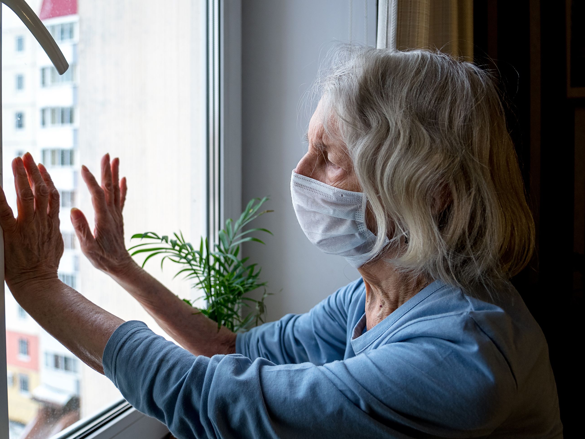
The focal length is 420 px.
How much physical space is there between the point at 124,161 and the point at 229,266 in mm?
388

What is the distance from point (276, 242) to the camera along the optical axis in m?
1.41

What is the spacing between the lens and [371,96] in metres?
0.79

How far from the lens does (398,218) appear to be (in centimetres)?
77

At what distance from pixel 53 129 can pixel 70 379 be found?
0.55 m

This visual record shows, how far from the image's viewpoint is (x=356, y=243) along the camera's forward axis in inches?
32.2

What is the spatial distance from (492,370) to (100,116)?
38.0 inches

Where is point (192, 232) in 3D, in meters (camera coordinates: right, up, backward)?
(-0.32, -0.04, -1.34)

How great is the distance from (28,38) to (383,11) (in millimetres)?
827

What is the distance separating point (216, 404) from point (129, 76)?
85cm

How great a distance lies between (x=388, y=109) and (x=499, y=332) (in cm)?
42

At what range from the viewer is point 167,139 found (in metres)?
1.23

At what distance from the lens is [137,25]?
1.10 meters

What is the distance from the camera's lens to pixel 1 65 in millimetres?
644

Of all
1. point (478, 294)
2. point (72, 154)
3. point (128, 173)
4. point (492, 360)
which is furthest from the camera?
point (128, 173)

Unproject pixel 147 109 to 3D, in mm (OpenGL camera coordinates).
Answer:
(-400, 304, -1151)

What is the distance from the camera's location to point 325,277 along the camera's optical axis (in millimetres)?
1377

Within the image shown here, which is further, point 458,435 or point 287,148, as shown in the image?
point 287,148

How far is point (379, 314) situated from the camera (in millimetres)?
904

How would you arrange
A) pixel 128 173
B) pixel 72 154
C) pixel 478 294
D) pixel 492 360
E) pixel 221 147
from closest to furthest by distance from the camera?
pixel 492 360 → pixel 478 294 → pixel 72 154 → pixel 128 173 → pixel 221 147

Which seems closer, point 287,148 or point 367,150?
point 367,150

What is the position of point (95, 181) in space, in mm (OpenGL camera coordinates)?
(-418, 80, -880)
